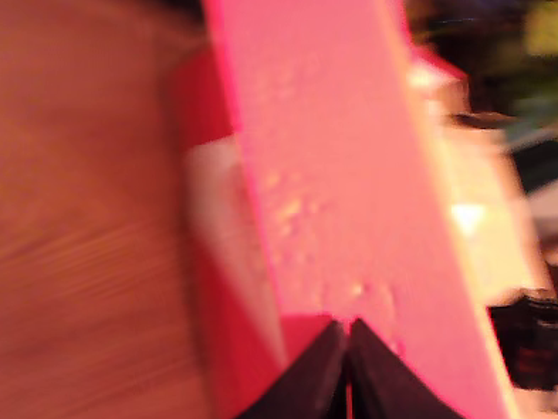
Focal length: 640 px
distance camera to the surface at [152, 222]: 39.4 cm
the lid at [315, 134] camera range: 14.1 cm
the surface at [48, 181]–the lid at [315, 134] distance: 25.0 cm
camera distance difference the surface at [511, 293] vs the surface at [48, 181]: 34.8 cm
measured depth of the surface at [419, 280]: 13.0 cm
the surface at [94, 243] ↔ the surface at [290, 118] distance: 24.6 cm
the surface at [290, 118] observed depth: 14.3 cm
